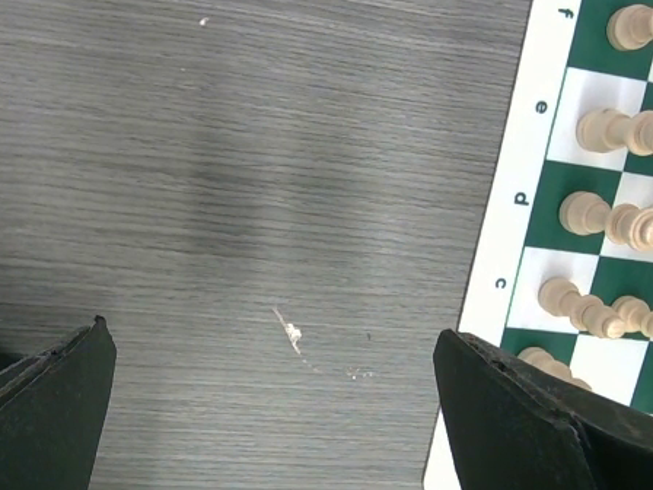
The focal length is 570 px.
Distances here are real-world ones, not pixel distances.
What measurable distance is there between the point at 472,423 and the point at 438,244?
5.07 inches

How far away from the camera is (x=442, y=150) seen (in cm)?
23.7

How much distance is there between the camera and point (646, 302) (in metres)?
0.269

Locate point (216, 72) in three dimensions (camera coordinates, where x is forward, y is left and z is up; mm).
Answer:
(215, 41, 64)

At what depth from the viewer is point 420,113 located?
23.2 cm

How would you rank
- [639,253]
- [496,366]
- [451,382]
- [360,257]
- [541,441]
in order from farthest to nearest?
[639,253] > [360,257] > [451,382] > [496,366] > [541,441]

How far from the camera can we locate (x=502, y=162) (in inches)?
9.54

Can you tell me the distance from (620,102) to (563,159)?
0.032 metres

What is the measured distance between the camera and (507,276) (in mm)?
254

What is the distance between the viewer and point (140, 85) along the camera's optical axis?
211 millimetres

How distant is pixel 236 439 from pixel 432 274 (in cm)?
11.2

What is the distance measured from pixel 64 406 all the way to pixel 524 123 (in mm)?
203

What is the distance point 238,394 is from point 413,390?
0.258 feet

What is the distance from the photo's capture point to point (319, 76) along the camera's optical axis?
222mm

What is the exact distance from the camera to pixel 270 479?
0.838ft

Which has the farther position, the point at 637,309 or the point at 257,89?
the point at 637,309

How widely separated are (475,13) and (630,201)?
0.106m

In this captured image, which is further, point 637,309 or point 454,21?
point 637,309

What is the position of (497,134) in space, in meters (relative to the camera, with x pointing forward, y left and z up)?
(0.240, -0.070, 0.045)

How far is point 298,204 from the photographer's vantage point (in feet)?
0.758

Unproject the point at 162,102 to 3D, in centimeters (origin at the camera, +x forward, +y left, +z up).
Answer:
(21.3, 6.1, 5.3)

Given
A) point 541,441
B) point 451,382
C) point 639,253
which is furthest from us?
point 639,253

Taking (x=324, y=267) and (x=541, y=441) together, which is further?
(x=324, y=267)
